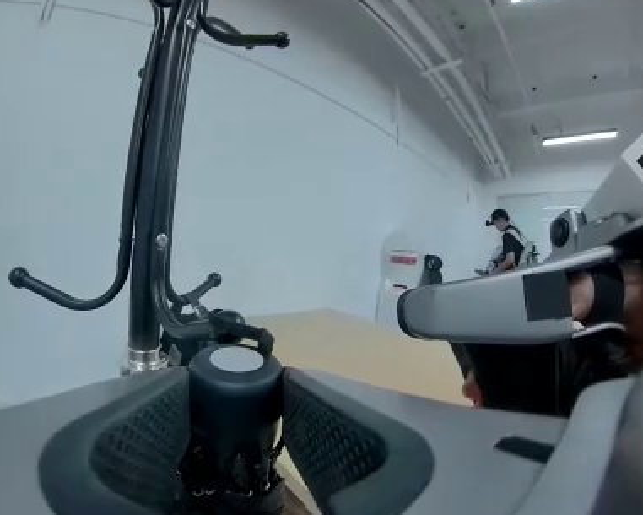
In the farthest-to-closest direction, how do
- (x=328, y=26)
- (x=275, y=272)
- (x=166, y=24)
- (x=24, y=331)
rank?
(x=328, y=26), (x=275, y=272), (x=24, y=331), (x=166, y=24)

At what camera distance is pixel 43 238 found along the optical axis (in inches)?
22.65

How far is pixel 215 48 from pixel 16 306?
5.307 feet

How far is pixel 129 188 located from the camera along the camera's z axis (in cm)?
19.2

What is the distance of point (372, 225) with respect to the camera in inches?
85.00

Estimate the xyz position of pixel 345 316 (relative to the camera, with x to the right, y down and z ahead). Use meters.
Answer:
(0.146, 0.347, 1.552)

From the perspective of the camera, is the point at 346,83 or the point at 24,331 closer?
the point at 24,331

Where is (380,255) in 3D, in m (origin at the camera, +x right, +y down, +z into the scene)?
(0.503, -0.013, 2.267)

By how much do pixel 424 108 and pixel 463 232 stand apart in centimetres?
200.4

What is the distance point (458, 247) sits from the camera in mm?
3947

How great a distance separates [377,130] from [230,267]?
185.4 centimetres

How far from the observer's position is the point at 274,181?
4.638 ft

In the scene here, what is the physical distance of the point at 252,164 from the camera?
1.30m

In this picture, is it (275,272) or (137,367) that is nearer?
(137,367)

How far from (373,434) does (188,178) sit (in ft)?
3.99

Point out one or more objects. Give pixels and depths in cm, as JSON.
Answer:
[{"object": "coat stand", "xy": [151, 156], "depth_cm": 19.5}, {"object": "umbrella", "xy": [237, 390], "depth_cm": 9.4}]

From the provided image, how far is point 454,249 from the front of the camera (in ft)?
12.48

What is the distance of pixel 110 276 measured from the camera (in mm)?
784
